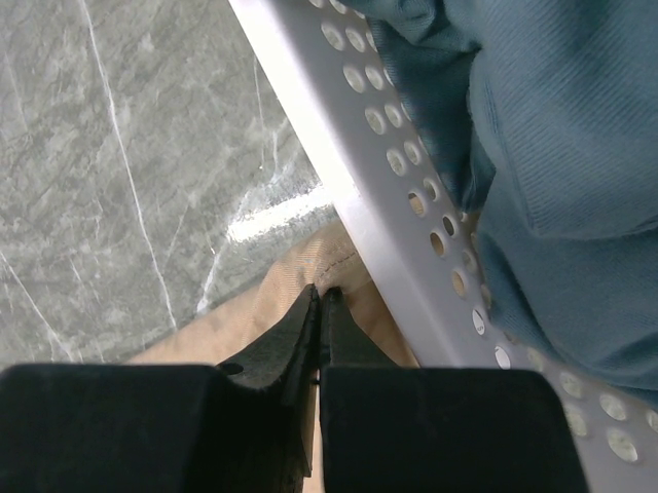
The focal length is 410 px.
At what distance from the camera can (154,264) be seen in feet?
0.786

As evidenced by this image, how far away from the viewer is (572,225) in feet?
0.207

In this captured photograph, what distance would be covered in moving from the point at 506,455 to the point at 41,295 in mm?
348

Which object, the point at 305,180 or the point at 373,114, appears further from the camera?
the point at 305,180

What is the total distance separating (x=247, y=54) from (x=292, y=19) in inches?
4.26

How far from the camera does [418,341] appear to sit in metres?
0.090

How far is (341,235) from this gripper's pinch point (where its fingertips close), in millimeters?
25

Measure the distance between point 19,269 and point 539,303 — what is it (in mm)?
345

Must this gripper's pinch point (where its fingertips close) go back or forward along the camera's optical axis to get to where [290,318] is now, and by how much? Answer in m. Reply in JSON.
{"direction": "back", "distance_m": 0.041}

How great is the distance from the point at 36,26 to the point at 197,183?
0.434ft

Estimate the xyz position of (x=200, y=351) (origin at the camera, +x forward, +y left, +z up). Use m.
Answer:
(0.229, 0.077, -0.061)

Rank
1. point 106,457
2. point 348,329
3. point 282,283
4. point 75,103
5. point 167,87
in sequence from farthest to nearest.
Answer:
point 75,103 → point 167,87 → point 282,283 → point 348,329 → point 106,457

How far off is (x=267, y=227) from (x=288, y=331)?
110 mm

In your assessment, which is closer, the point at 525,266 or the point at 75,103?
the point at 525,266

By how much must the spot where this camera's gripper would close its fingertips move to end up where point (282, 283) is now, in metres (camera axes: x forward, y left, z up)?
(0.034, 0.019, 0.001)

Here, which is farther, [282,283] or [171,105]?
[171,105]

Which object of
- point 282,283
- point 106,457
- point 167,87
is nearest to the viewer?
point 106,457

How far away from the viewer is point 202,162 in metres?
0.207

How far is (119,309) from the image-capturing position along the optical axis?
263 millimetres

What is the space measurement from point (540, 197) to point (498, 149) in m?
0.024

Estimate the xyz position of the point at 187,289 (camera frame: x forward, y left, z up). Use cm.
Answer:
(23.5, 8.7, -2.6)

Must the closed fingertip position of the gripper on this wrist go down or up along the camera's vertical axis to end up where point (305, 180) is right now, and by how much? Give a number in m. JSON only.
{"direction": "up", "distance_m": 0.048}

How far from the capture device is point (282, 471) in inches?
2.59

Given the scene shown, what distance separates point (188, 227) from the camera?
0.222 m

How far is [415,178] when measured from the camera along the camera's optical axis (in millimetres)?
108

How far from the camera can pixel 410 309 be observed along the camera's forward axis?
3.51 inches

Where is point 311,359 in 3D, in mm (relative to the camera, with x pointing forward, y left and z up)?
(81, 5, -23)
